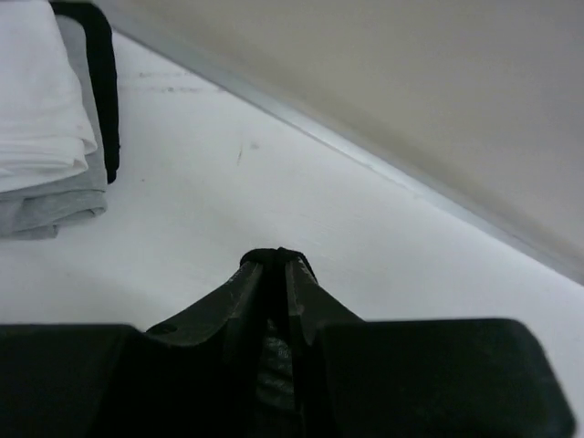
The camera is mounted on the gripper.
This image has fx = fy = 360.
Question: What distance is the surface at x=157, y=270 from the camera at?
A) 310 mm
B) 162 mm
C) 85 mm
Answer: A) 310 mm

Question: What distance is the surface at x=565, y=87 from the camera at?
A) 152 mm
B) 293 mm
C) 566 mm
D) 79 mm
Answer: B) 293 mm

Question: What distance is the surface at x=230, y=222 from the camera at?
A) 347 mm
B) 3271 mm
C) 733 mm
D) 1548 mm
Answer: A) 347 mm

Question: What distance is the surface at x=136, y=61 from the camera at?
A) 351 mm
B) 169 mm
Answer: A) 351 mm

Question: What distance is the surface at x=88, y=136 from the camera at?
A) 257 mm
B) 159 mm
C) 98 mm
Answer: A) 257 mm

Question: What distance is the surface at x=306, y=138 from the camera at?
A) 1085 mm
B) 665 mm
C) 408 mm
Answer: C) 408 mm

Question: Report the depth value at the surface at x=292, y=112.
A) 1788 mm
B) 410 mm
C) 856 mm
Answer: B) 410 mm

